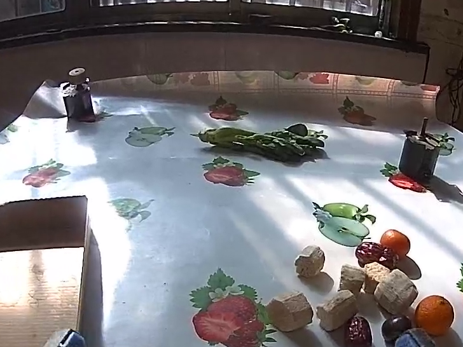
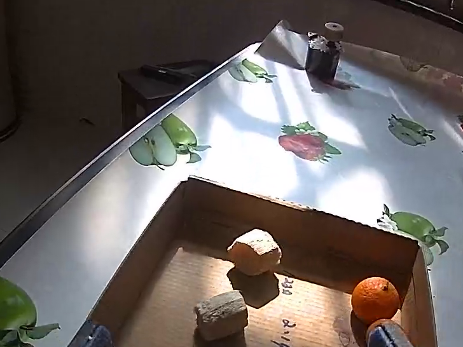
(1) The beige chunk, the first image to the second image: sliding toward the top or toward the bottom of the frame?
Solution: toward the top
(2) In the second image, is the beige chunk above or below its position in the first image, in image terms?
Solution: above
